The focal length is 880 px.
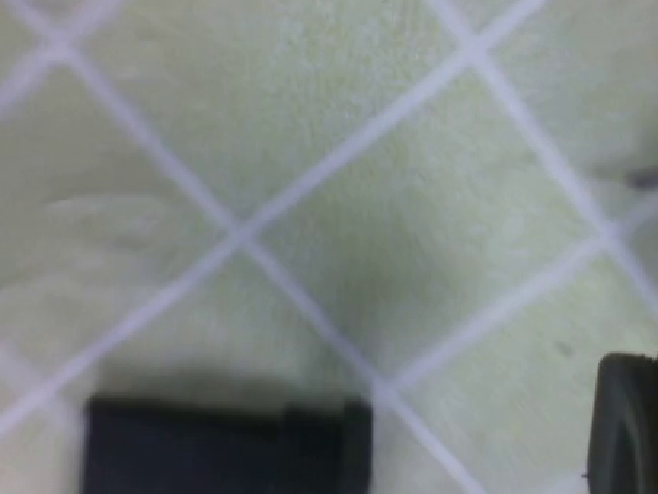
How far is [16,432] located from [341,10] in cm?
9.9

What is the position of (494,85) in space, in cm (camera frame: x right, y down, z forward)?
(2.7, -2.6, 14.3)

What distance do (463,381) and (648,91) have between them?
6.1 cm

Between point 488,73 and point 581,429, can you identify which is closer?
point 488,73

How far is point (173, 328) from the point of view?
16.1 centimetres

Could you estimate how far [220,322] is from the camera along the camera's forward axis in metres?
0.16

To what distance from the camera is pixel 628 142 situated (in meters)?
0.15

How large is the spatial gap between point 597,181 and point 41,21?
9.3 cm

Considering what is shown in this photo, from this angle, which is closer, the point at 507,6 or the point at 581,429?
the point at 507,6

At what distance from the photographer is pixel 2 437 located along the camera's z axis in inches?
6.71

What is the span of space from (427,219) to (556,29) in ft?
0.12

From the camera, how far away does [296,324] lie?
0.526ft

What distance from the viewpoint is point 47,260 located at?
15.6 cm

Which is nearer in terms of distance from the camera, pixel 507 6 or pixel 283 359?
pixel 507 6

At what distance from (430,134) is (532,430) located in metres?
0.06

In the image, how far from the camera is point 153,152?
0.15 m

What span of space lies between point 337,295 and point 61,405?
2.21 inches

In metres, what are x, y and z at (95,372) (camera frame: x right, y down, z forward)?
(-0.043, 0.023, 0.164)

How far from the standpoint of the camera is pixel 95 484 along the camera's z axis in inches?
6.65

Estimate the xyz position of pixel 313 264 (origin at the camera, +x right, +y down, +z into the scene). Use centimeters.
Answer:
(-0.3, 0.3, 15.6)

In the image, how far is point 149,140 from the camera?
0.15 metres
